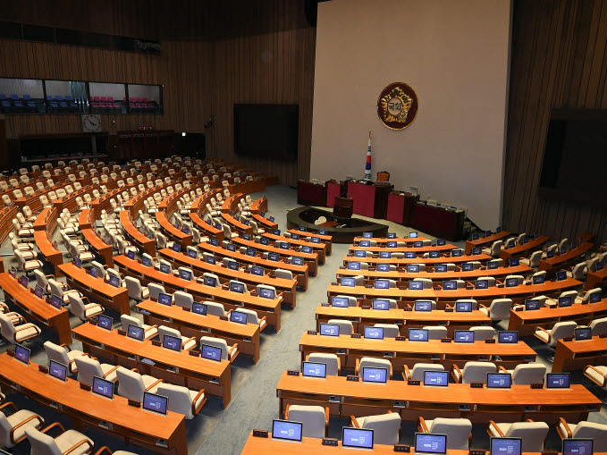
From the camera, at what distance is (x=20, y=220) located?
46.9ft

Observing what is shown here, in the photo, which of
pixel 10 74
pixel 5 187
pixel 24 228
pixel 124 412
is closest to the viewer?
pixel 124 412

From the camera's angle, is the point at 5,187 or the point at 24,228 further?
the point at 5,187

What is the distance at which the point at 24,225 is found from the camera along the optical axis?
14.1 meters

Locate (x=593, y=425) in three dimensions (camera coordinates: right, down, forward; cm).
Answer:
(344, 235, 545)

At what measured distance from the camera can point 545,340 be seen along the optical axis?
28.8 ft

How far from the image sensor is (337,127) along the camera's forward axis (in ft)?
74.4

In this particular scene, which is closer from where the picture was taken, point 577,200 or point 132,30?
point 577,200

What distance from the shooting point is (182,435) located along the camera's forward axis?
574 cm

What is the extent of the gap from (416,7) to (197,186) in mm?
12862

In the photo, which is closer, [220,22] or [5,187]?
[5,187]

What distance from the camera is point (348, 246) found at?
1652 cm

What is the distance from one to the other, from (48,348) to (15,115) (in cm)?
2128

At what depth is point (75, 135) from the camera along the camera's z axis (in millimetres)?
25426

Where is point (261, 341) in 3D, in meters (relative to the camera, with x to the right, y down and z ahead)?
(-0.87, 2.34, 9.25)

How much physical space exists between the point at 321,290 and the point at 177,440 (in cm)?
670

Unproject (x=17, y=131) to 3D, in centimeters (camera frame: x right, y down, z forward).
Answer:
(-1508, -503, 2337)

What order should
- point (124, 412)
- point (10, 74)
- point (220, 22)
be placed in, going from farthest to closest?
point (220, 22)
point (10, 74)
point (124, 412)

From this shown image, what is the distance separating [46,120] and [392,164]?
18748 millimetres

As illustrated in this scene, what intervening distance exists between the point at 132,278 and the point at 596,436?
28.4 feet

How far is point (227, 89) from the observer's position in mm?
28777

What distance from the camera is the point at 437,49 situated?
726 inches

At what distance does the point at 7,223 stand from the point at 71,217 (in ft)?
7.69
